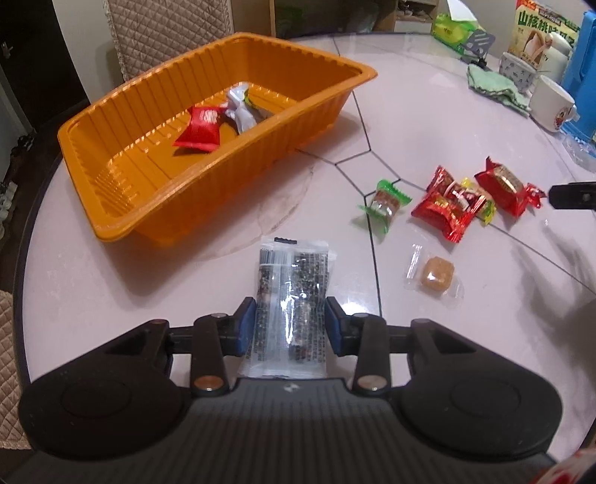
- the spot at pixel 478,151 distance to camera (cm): 27
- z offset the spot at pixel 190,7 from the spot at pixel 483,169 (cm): 41
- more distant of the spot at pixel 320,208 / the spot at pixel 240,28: spot at pixel 240,28
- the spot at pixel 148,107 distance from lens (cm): 26
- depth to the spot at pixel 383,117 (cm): 30
